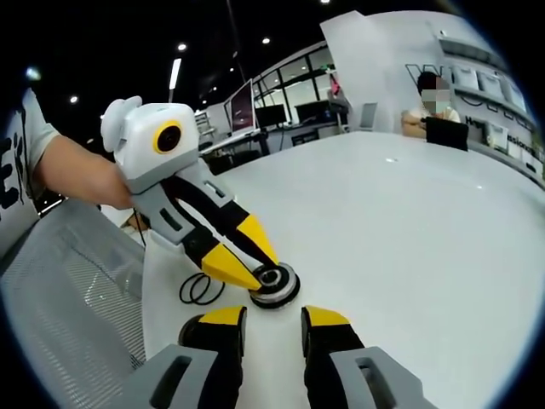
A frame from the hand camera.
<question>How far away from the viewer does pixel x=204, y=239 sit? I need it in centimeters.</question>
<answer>~13.0cm.</answer>
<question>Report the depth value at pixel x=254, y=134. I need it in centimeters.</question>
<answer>~68.8cm.</answer>
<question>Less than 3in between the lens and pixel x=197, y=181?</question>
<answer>No.</answer>
